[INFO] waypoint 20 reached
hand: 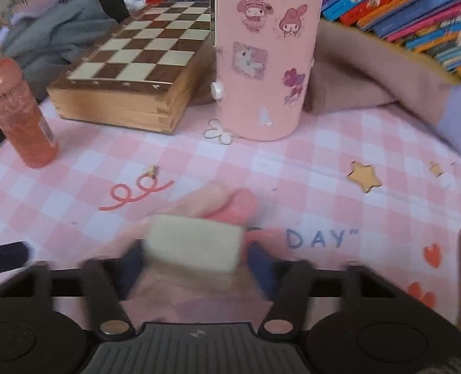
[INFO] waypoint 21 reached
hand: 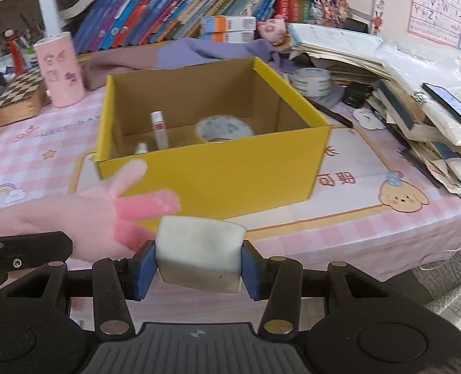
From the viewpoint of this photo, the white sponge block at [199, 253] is 133 mm away.
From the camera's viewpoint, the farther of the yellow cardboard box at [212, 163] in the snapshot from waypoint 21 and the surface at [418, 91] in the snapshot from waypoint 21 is the surface at [418, 91] in the snapshot from waypoint 21.
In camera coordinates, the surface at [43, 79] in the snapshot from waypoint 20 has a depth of 286 mm.
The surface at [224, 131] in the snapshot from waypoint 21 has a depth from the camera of 439 mm.
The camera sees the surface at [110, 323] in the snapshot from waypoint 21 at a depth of 54 mm.
